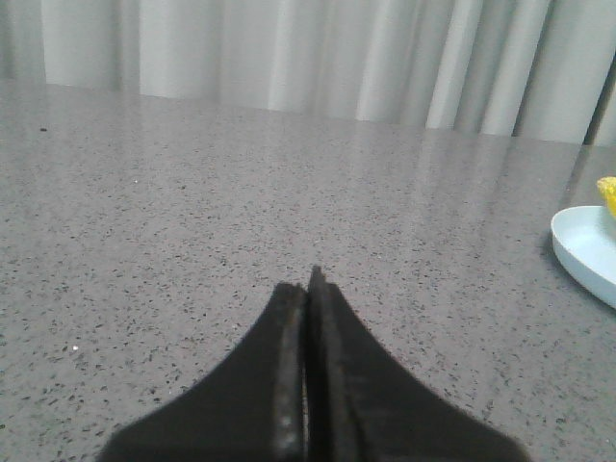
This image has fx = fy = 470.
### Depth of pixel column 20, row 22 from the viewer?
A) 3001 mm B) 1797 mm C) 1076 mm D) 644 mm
D)

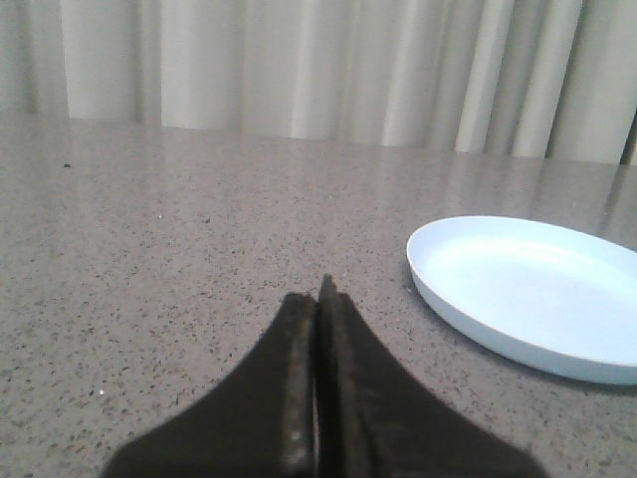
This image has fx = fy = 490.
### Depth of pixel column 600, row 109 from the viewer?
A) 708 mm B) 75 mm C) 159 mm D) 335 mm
A)

